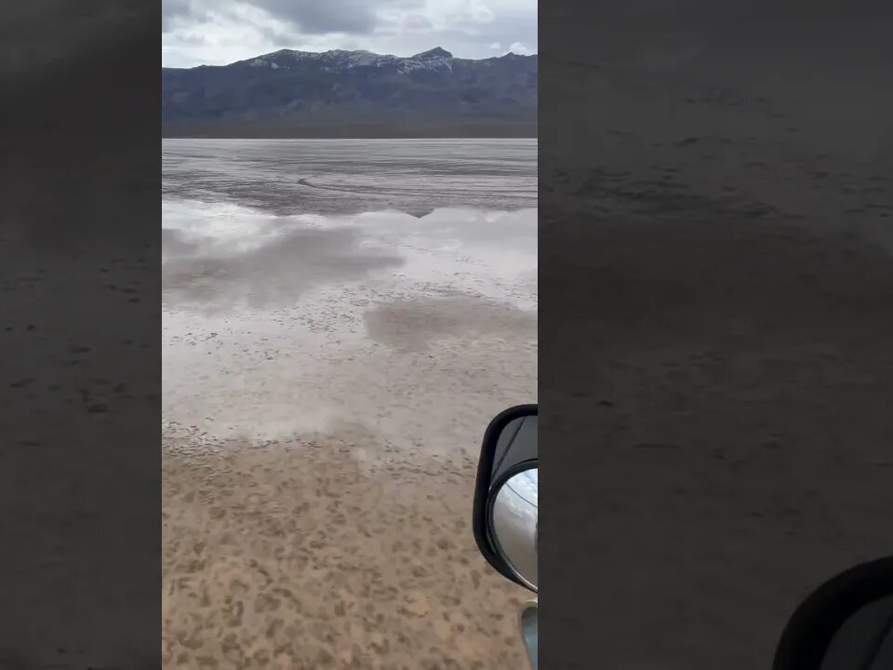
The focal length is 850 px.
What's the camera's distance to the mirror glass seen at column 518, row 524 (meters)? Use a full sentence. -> In this image, the depth of the mirror glass seen at column 518, row 524 is roughly 0.95 m.
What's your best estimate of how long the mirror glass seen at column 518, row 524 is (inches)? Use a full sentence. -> In real life, the mirror glass seen at column 518, row 524 is about 5 in long.
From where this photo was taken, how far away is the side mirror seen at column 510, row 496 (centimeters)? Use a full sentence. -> In this image, the depth of the side mirror seen at column 510, row 496 is roughly 95 cm.
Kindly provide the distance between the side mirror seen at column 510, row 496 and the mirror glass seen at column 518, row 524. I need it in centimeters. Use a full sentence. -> The actual distance between the side mirror seen at column 510, row 496 and the mirror glass seen at column 518, row 524 is close to 3 cm.
